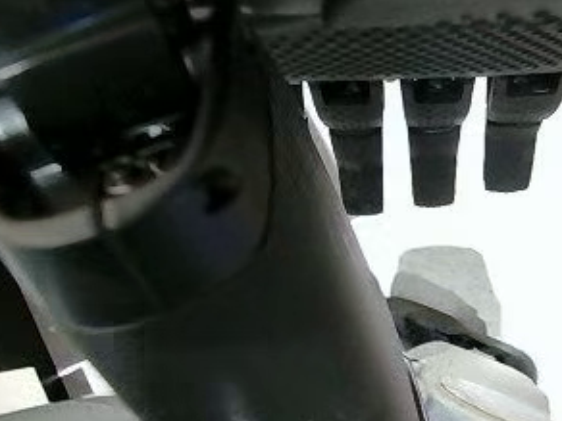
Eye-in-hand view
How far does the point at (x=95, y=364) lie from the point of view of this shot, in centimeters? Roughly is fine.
around 7 cm

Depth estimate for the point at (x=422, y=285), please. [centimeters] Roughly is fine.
around 61 cm

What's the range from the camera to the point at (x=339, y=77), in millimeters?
around 99 mm

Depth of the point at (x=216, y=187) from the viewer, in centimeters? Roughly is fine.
around 5 cm

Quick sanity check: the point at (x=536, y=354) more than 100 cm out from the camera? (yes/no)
no

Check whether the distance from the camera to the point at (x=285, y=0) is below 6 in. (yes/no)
yes

